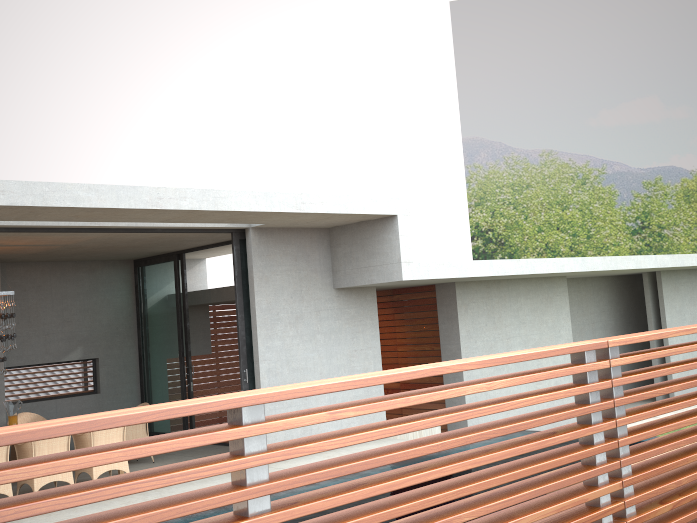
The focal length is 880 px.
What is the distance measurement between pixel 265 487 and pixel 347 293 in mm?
10982

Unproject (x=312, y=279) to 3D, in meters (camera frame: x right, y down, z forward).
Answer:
(-0.52, 0.26, 13.13)

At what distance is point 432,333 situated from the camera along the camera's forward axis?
628 inches

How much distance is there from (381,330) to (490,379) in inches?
541

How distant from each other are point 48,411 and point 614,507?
522 inches

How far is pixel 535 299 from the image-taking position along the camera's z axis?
16.6 m

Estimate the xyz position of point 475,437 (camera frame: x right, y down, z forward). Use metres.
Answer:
(0.46, 0.63, 3.18)

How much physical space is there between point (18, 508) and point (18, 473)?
79 millimetres

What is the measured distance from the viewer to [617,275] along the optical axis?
69.8 feet

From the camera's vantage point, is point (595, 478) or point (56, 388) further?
point (56, 388)

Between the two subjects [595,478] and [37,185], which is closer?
[595,478]

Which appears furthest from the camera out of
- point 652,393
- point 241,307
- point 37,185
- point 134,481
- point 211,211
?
point 241,307

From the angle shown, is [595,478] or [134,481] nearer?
[134,481]

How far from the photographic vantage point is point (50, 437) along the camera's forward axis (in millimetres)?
2188

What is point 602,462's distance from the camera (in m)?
3.74

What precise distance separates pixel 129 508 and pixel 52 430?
1.18ft

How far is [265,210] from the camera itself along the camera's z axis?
10827mm

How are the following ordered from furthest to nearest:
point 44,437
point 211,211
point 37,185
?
1. point 211,211
2. point 37,185
3. point 44,437

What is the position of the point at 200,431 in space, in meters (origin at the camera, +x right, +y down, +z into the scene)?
(-0.41, 0.47, 2.53)

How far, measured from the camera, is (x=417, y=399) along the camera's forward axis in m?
3.01

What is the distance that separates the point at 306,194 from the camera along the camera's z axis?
1128 cm

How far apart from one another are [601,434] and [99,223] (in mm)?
8443

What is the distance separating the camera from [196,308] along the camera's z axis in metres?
17.4
